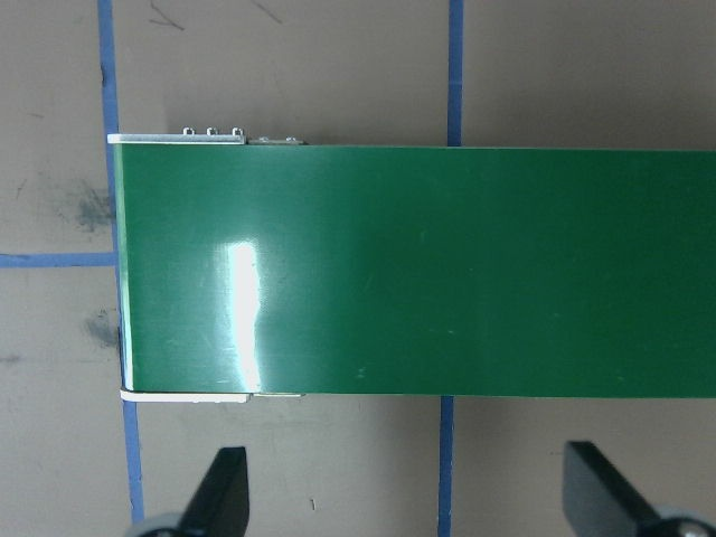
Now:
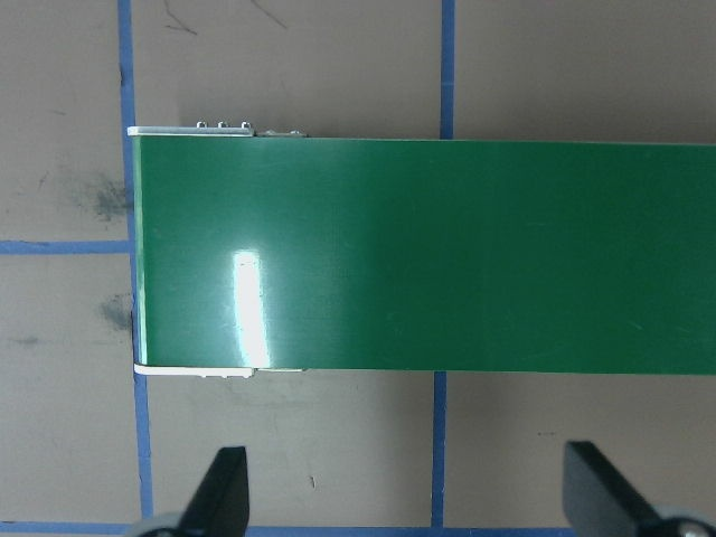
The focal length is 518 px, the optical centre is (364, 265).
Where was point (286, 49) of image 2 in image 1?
[281, 46]
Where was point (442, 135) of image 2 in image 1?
[449, 140]
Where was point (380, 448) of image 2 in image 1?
[384, 469]
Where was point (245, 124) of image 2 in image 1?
[236, 131]
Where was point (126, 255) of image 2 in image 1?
[112, 268]
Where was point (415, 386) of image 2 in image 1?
[420, 404]
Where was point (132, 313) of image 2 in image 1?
[119, 330]
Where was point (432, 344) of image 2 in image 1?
[439, 366]
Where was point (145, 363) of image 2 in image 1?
[132, 388]
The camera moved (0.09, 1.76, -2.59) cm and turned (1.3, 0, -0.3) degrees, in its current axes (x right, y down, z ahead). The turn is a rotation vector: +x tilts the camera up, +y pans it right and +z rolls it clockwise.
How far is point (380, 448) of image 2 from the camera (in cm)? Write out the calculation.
In image 1: (384, 469)
Lens distortion: small
Without the rotation = (384, 469) rotated by (-1.3, 0, 0.3) degrees = (383, 483)
Disparity in y = 483 - 448 = 35 px
Pixels from centre = 483 - 265 = 218 px
Depth = (focal length * move down - pixels from centre * move ahead) / disparity = (518 * 1.76 - 218 * (-2.59)) / 35 = (911.68 - (-564.62)) / 35 = 1476.3 / 35 = 42.2 cm
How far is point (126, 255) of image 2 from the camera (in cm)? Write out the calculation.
In image 1: (112, 268)
Lens distortion: small
Without the rotation = (112, 268) rotated by (-1.3, 0, 0.3) degrees = (112, 278)
Disparity in y = 278 - 255 = 23 px
Pixels from centre = 278 - 265 = 13 px
Depth = (focal length * move down - pixels from centre * move ahead) / disparity = (518 * 1.76 - 13 * (-2.59)) / 23 = (911.68 - (-33.67)) / 23 = 945.35 / 23 = 41.1 cm
